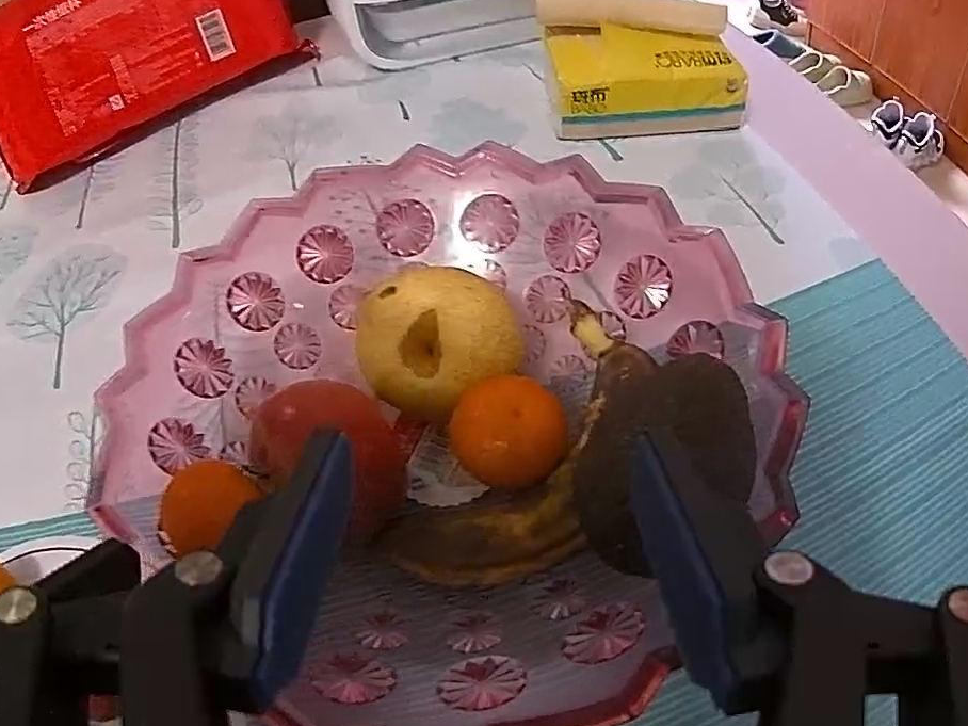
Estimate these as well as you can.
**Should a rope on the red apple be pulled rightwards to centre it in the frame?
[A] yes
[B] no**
[A]

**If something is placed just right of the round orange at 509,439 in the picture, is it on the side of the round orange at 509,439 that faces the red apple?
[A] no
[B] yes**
[A]

